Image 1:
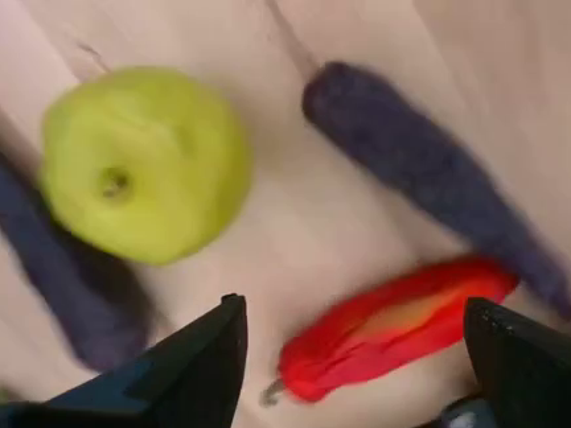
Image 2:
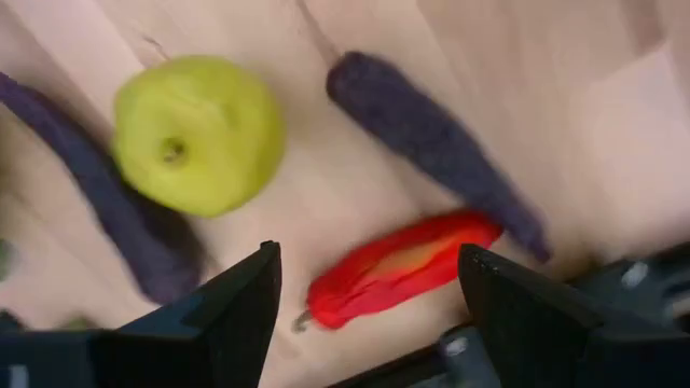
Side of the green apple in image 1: left.
